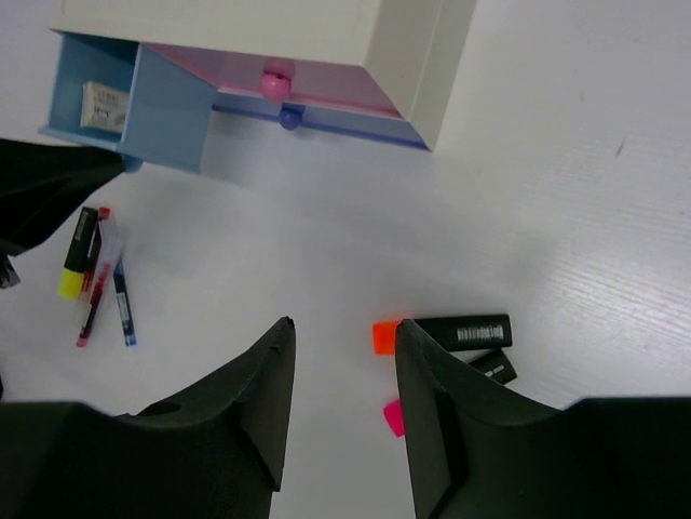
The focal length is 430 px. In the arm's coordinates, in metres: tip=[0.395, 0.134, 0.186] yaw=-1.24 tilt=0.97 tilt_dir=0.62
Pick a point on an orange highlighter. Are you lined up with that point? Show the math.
Orange highlighter: pixel (443, 331)
Going straight down, the gripper lands at: (446, 305)
Offset right in the image ≈ -0.001 m
Offset up in the image ≈ -0.019 m
Image right, in the arm's axes = (cos(yaw), sin(yaw)) = (cos(-1.24), sin(-1.24)) = (0.325, -0.946)
Image up, in the arm's axes = (-sin(yaw), cos(yaw)) = (0.946, 0.325)
Move = offset right × image right + offset up × image up = -0.001 × (0.325, -0.946) + (-0.019) × (0.946, 0.325) = (-0.018, -0.005) m
Goal = tip + move = (0.395, 0.134) + (-0.018, -0.005) = (0.377, 0.129) m
Length of the move = √((-0.018)² + (-0.005)²) = 0.019 m
Lined up (within 0.02 m)? 0.019 < 0.02, so yes
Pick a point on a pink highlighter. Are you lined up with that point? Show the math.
Pink highlighter: pixel (391, 416)
Going straight down, the gripper lands at: (446, 305)
Offset right in the image ≈ -0.044 m
Offset up in the image ≈ -0.088 m
Image right, in the arm's axes = (cos(yaw), sin(yaw)) = (cos(-1.24), sin(-1.24)) = (0.325, -0.946)
Image up, in the arm's axes = (-sin(yaw), cos(yaw)) = (0.946, 0.325)
Move = offset right × image right + offset up × image up = -0.044 × (0.325, -0.946) + (-0.088) × (0.946, 0.325) = (-0.098, 0.013) m
Goal = tip + move = (0.395, 0.134) + (-0.098, 0.013) = (0.297, 0.147) m
Length of the move = √((-0.098)² + 0.013²) = 0.099 m
Lined up (within 0.02 m)? 0.099 ≥ 0.02, so no
